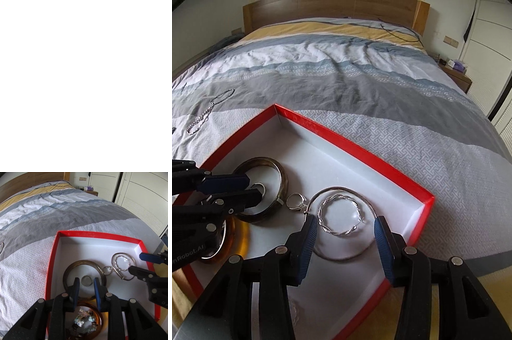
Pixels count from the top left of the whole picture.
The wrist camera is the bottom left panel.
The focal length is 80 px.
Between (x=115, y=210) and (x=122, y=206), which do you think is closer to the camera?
(x=115, y=210)

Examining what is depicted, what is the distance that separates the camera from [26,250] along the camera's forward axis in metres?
0.156

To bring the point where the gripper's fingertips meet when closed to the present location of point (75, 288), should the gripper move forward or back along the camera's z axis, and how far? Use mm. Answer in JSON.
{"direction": "back", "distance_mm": 43}

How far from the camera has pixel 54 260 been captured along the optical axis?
0.124m

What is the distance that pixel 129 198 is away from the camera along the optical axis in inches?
30.47

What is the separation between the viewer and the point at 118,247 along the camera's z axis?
0.184 meters

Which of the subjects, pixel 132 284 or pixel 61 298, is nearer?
pixel 61 298

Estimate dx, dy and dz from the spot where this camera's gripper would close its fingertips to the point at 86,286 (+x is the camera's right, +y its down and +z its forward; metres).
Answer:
(0.001, 0.012, 0.003)

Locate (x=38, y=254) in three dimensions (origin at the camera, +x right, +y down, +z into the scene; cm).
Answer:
(-10.0, -0.4, 15.3)

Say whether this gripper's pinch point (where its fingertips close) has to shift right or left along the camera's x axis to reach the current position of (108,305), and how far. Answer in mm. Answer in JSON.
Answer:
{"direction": "right", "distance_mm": 19}

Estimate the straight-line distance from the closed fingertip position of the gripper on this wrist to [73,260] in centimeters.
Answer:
4.5

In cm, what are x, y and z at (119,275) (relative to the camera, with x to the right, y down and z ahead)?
(7.2, 4.0, 14.7)

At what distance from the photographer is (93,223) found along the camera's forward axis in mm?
229

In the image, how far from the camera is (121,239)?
0.545 ft

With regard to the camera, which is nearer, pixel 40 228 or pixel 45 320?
pixel 45 320

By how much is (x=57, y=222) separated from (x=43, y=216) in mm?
92

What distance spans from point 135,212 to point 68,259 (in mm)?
1188

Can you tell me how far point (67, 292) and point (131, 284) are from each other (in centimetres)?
13.6

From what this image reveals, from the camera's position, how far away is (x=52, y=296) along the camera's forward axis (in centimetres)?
10.1

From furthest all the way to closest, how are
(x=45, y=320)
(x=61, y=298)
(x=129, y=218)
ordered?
(x=129, y=218)
(x=61, y=298)
(x=45, y=320)

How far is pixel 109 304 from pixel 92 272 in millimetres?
85

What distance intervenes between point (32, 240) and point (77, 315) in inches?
7.72

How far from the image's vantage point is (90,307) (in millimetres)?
104

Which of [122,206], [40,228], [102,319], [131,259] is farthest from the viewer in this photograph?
[122,206]

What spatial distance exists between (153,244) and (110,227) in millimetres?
201

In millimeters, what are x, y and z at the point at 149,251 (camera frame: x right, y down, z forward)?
(211, -18, 194)

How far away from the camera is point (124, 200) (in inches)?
34.23
